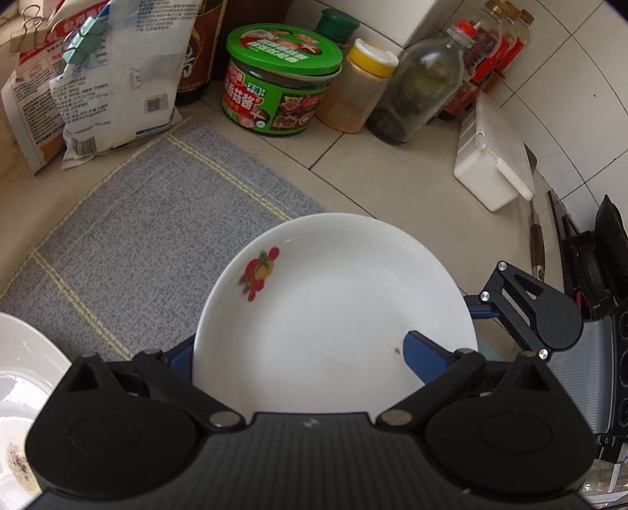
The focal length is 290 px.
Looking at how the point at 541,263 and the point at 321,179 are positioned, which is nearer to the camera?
the point at 321,179

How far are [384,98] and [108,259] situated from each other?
0.301 meters

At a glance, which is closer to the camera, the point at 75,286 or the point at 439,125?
the point at 75,286

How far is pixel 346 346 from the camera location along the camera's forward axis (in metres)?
0.169

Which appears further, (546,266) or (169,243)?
(546,266)

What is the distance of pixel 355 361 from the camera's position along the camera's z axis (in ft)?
0.551

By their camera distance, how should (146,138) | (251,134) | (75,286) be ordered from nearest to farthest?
(75,286) < (146,138) < (251,134)

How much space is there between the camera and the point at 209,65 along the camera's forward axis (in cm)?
21.1

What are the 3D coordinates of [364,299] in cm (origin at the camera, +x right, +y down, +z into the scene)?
(3.3, 2.4, 17.9)

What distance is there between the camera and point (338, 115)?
27.9 cm

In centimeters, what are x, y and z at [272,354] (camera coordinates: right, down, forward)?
(-2.0, 5.0, 15.0)

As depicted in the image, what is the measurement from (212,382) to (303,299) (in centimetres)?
7.1

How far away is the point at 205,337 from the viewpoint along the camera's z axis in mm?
119

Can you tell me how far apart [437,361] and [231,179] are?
0.626 ft

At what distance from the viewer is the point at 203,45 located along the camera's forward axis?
18.1cm

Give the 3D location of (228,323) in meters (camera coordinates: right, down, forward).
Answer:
(-0.040, 0.030, 0.136)

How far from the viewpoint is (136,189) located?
183 mm

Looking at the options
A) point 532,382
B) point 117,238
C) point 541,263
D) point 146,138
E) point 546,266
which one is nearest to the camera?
point 532,382

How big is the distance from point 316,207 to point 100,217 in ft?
0.555

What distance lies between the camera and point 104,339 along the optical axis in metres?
0.141

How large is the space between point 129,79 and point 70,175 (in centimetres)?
9.1

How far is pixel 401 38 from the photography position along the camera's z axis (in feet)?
0.765

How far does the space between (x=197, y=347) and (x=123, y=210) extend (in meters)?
0.128
